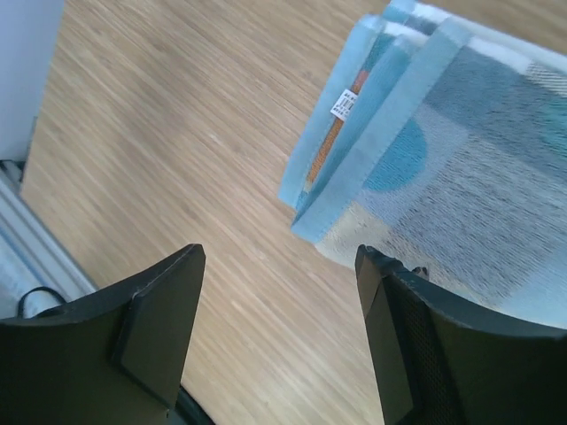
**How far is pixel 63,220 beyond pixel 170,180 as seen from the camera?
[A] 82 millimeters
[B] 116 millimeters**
[A] 82 millimeters

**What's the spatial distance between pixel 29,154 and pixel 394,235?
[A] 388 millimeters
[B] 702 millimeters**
[A] 388 millimeters

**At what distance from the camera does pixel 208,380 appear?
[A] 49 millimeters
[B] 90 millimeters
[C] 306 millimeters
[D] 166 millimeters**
[C] 306 millimeters

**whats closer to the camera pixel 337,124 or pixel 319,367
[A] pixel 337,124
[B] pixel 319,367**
[A] pixel 337,124

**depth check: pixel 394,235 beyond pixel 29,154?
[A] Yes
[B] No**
[B] No

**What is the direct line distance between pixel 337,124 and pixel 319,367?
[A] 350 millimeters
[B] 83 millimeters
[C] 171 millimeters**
[C] 171 millimeters

